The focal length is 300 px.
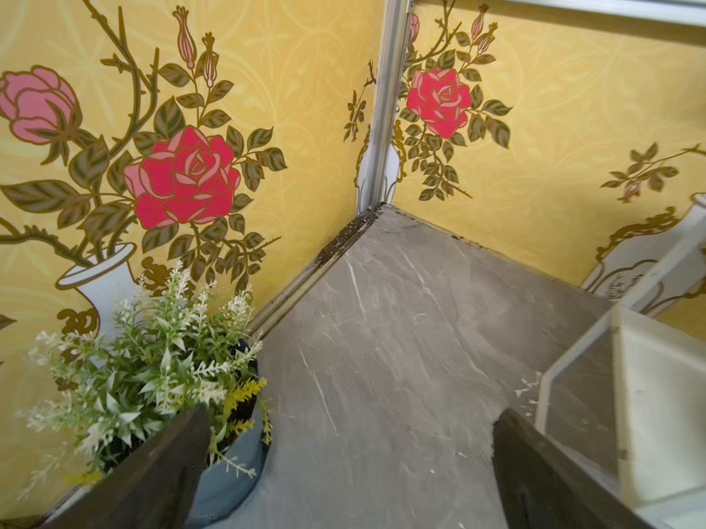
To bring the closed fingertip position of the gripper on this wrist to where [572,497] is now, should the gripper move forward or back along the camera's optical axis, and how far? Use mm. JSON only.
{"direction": "back", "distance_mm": 31}

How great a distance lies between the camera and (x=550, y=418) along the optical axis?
1.337ft

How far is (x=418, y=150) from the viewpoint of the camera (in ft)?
2.078

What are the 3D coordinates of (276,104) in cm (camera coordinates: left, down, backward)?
(9.9, -19.3, -37.1)

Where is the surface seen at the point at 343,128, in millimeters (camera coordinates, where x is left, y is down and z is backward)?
(17, -230, -525)

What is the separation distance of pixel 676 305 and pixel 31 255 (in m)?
0.886

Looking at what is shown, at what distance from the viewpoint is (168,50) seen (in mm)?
244

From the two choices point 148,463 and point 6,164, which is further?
point 6,164

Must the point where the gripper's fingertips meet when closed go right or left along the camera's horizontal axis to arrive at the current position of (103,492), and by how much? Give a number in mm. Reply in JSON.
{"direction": "left", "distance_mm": 49}

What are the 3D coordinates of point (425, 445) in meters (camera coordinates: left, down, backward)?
(-0.087, 0.205, -0.370)

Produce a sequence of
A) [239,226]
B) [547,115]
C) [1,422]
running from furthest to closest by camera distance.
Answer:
[547,115], [239,226], [1,422]

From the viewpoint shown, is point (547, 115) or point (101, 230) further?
point (547, 115)

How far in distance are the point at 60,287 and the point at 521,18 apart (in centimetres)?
65.6

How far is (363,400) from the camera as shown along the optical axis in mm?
398

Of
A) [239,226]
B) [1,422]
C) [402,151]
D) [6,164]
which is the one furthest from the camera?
[402,151]

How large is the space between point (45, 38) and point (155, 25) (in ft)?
0.247

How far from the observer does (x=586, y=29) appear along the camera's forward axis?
41.7 centimetres

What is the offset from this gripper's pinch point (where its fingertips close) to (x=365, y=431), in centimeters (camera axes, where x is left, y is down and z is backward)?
(-1.8, 14.6, -27.7)

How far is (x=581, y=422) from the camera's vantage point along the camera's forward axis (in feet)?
1.338

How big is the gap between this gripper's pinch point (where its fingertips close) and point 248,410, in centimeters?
18.5

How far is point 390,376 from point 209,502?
24.5 cm

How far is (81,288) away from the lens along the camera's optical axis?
26.6 cm

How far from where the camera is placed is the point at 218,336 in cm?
24.2

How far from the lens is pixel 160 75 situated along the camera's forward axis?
246mm

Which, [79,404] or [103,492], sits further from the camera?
[79,404]

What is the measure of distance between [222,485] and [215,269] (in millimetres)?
232

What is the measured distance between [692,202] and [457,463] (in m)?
0.508
